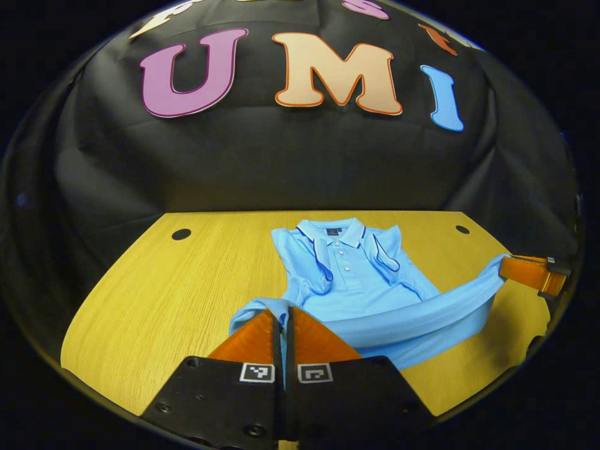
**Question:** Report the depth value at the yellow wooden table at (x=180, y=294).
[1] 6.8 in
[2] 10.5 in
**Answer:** 2

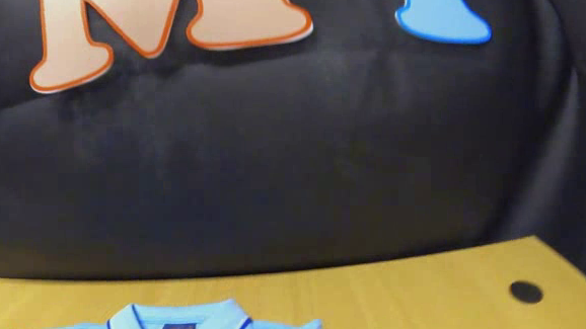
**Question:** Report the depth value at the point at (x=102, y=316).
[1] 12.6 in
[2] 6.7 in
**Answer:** 1

